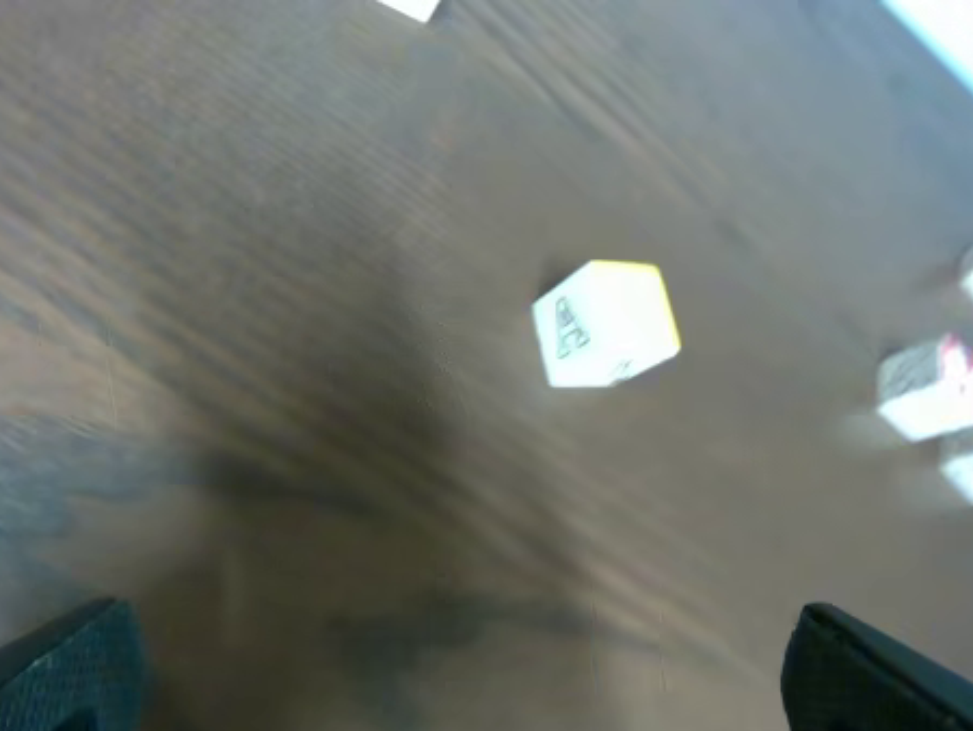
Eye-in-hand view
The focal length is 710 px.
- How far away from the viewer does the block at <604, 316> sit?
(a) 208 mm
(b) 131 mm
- (a) 208 mm
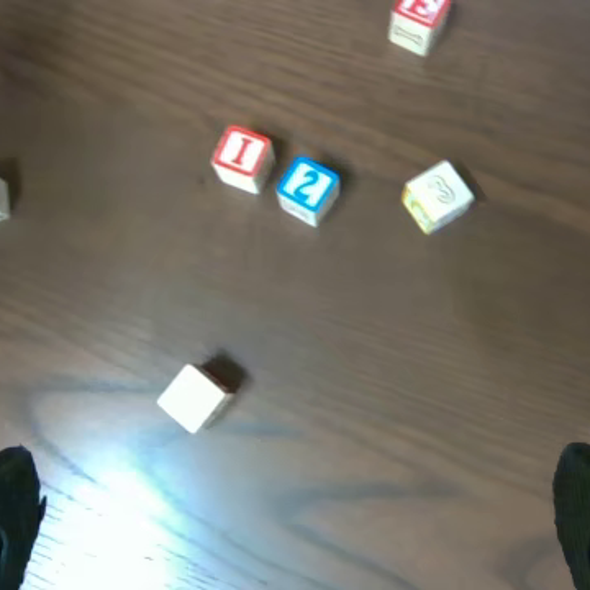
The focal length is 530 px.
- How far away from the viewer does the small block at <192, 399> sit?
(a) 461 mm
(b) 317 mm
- (b) 317 mm
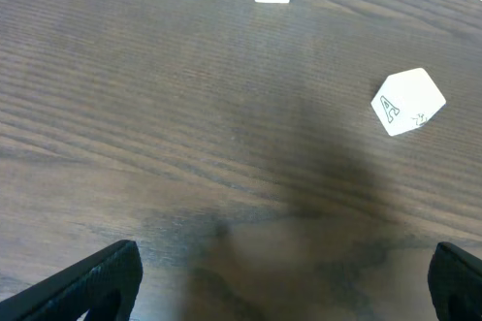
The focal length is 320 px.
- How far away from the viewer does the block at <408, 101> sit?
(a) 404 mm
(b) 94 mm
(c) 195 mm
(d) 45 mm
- (c) 195 mm
